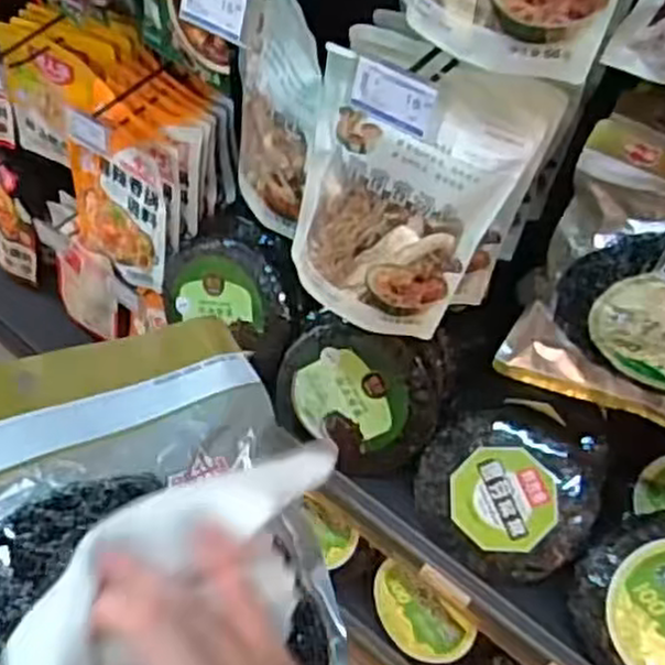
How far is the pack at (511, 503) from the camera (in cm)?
99.4
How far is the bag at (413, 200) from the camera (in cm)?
74.7
